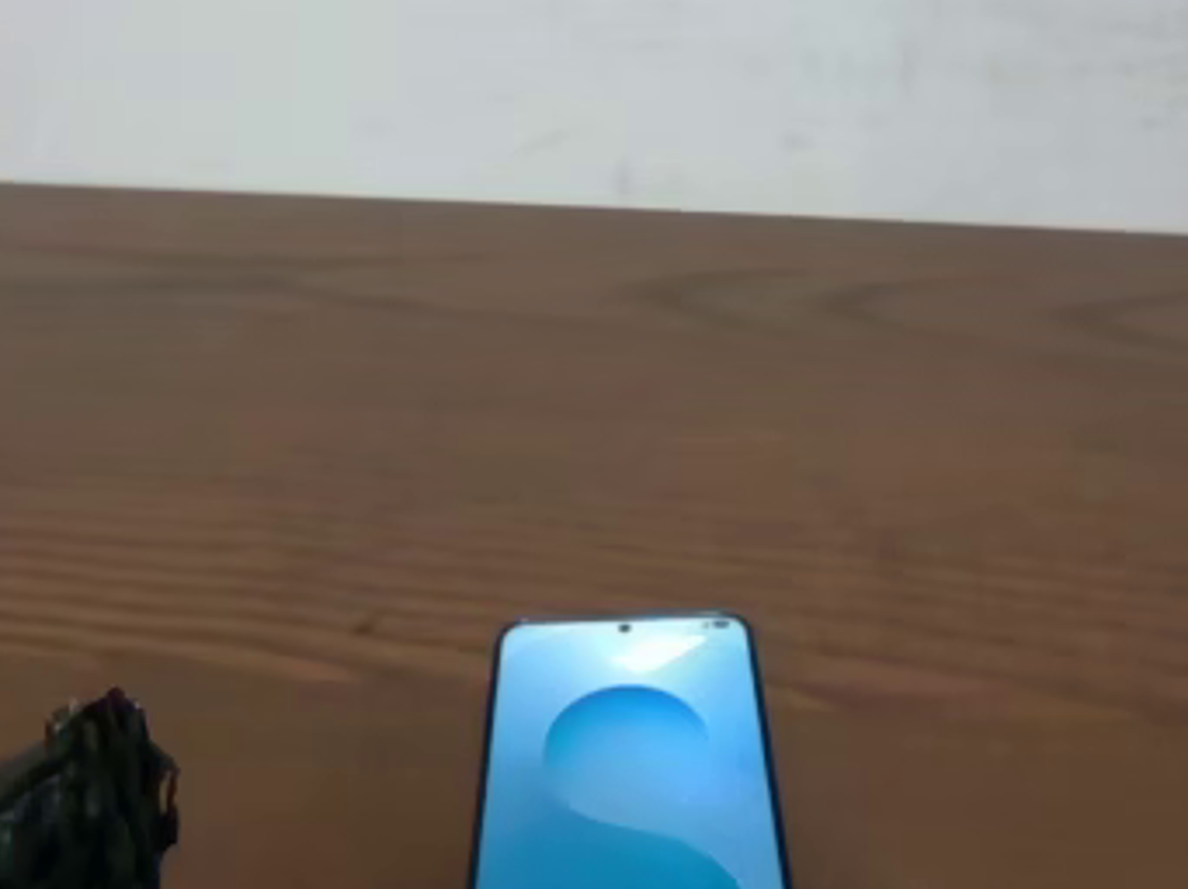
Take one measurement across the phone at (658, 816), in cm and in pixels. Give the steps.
Actual size ≈ 7.4 cm
Edge pixels: (477, 816), (779, 816)
Size in the image = 779 - 477 = 302 px
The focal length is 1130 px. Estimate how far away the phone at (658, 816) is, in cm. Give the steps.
Distance = focal length · actual size / size in the image = 1130 · 7.4 / 302 = 27.7 cm
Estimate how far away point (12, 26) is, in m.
0.587
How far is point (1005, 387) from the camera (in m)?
0.470
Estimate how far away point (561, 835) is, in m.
0.272
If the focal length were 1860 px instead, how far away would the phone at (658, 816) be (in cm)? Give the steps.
Distance = focal length · actual size / size in the image = 1860 · 7.4 / 302 = 45.6 cm
